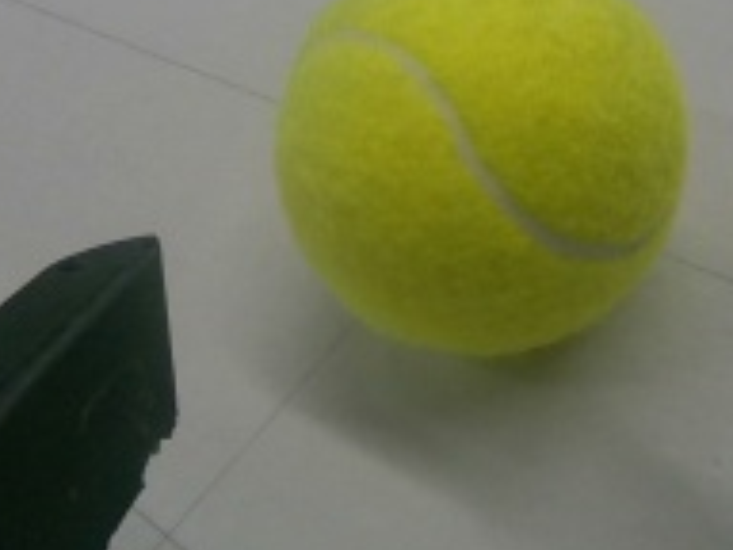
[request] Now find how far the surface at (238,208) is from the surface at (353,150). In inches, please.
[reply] 3.3 inches
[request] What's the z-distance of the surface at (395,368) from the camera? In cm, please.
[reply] 15.6 centimeters
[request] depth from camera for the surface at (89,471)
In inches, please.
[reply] 3.1 inches
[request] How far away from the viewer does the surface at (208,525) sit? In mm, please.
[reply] 146 millimeters
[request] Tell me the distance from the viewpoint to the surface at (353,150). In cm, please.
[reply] 11.3 centimeters
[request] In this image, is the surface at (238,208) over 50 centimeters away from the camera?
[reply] No
